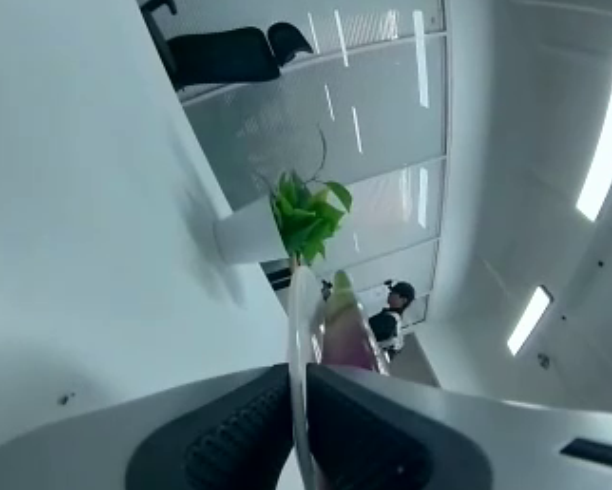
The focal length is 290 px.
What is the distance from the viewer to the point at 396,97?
2097 mm

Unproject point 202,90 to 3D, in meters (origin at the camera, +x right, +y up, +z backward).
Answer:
(-0.717, 1.073, -1.760)

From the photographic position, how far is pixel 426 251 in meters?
3.426

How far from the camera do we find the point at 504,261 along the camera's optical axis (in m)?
3.547

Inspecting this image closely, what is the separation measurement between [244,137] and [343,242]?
1.503 m

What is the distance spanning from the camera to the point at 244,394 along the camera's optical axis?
0.085 meters

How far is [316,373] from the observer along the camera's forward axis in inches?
3.90

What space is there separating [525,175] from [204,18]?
3541mm

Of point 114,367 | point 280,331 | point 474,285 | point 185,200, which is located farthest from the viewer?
point 474,285

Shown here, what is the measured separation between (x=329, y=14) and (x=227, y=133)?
3.693 ft

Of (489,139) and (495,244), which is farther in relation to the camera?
(495,244)

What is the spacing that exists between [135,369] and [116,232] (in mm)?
100

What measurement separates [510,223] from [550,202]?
0.667 m

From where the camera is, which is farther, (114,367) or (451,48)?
(451,48)

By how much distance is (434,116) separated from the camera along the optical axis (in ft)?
7.448

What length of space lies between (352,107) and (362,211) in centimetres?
105.1

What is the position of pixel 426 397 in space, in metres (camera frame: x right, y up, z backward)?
(0.036, -0.046, -0.078)

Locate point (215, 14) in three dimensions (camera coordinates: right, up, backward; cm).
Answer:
(-56.4, 145.7, -144.8)

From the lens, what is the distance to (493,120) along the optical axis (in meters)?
2.405

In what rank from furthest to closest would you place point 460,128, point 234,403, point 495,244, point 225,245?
point 495,244 > point 460,128 > point 225,245 > point 234,403

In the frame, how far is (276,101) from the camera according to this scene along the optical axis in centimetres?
193.4

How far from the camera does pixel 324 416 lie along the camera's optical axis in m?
0.092

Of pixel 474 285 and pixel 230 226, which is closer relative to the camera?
pixel 230 226
